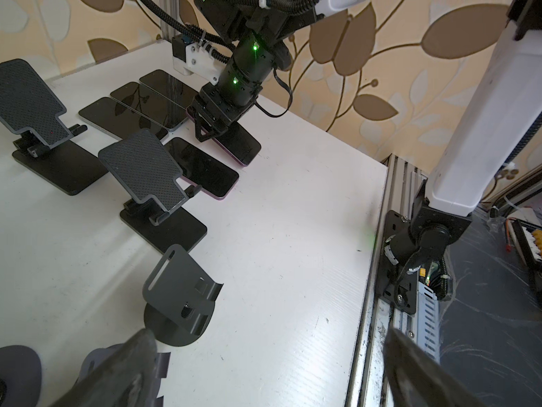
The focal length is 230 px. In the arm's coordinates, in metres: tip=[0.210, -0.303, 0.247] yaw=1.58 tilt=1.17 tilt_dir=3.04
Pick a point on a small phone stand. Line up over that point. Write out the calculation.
Small phone stand: at (179, 291)
Spot straight below the gripper: (218, 389)
Error right in the picture ≈ -0.056 m
Error up in the picture ≈ 0.073 m
Picture right, in the arm's axes = (cos(yaw), sin(yaw)) = (cos(1.58), sin(1.58)) = (-0.009, 1.000)
Picture up, in the arm's axes = (-sin(yaw), cos(yaw)) = (-1.000, -0.009)
Move = error right · picture right + error up · picture up = -0.056 · (-0.009, 1.000) + 0.073 · (-1.000, -0.009) = (-0.072, -0.057) m
New position = tip + move = (0.210, -0.303) + (-0.072, -0.057) = (0.138, -0.360) m
Length of the move = √((-0.072)² + (-0.057)²) = 0.092 m
Lined up already (within 0.02 m)? 0.092 ≥ 0.02, so no
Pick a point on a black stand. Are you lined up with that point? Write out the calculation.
Black stand: at (66, 164)
Spot straight below the gripper: (218, 389)
Error right in the picture ≈ -0.272 m
Error up in the picture ≈ 0.265 m
Picture right, in the arm's axes = (cos(yaw), sin(yaw)) = (cos(1.58), sin(1.58)) = (-0.009, 1.000)
Picture up, in the arm's axes = (-sin(yaw), cos(yaw)) = (-1.000, -0.009)
Move = error right · picture right + error up · picture up = -0.272 · (-0.009, 1.000) + 0.265 · (-1.000, -0.009) = (-0.263, -0.274) m
New position = tip + move = (0.210, -0.303) + (-0.263, -0.274) = (-0.053, -0.577) m
Length of the move = √((-0.263)² + (-0.274)²) = 0.380 m
Lined up (within 0.02 m)? 0.380 ≥ 0.02, so no
